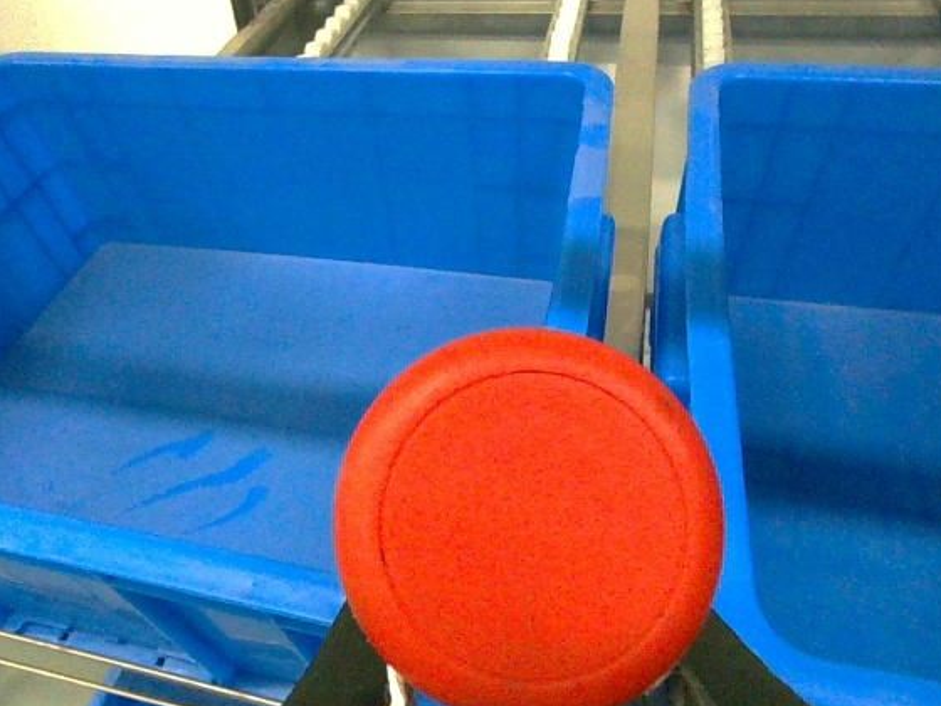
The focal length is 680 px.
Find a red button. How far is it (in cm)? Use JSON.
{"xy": [530, 498], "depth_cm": 5.9}
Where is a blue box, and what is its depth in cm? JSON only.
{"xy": [809, 310], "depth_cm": 45.0}
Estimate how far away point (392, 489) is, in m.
0.060
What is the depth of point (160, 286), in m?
0.521
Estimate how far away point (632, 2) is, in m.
0.783
